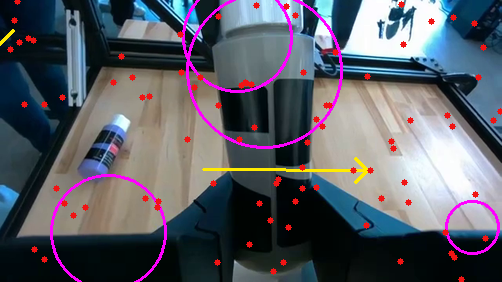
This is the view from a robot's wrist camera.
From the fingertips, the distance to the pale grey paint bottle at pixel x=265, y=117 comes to 4 centimetres.
